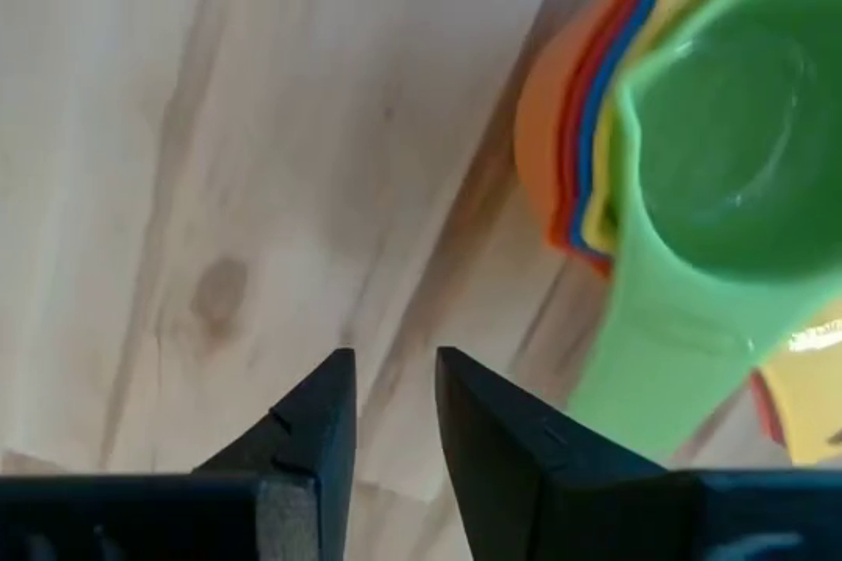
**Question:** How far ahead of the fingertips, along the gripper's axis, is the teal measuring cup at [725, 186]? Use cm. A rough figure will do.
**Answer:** Approximately 2cm

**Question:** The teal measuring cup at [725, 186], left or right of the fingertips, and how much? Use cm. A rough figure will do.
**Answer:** 8cm right

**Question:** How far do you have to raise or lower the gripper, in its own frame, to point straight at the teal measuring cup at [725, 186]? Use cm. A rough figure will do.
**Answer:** 4cm up

